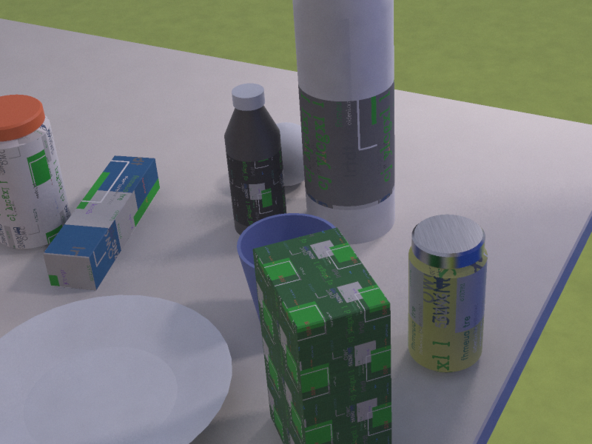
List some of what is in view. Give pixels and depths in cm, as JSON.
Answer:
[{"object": "jar", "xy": [447, 292], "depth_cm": 75.3}]

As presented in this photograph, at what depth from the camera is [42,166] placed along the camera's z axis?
3.098 ft

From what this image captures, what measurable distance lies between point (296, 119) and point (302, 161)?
170 mm

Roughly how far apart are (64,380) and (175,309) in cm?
11.0

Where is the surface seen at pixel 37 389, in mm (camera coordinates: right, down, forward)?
(-212, 137, 814)

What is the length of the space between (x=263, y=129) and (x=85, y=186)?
0.858 ft

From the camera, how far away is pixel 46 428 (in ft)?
2.55

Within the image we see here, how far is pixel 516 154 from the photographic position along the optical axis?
1081 millimetres

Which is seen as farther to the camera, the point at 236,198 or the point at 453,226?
the point at 236,198

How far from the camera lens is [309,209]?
38.22 inches

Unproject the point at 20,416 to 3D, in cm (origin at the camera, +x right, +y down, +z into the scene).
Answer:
(-21.9, 15.5, 78.8)

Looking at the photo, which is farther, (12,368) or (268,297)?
(12,368)

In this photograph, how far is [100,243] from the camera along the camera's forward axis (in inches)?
36.43

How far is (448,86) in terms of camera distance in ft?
10.21

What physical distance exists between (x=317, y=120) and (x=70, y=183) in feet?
1.09

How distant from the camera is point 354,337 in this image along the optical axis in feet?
2.08

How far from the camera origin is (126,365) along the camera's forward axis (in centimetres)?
83.1

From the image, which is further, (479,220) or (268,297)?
(479,220)
